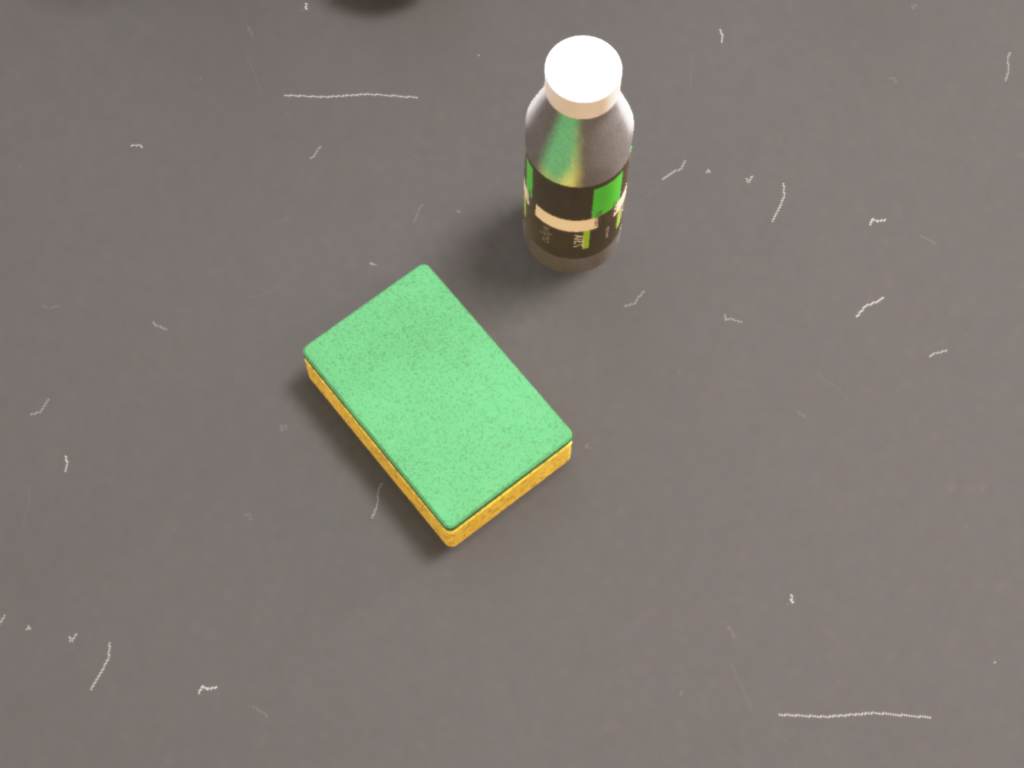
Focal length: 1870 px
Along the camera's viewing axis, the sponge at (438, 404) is 0.798 m out.
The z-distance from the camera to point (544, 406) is 0.798 m.
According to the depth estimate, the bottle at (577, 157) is 0.758 m from the camera.
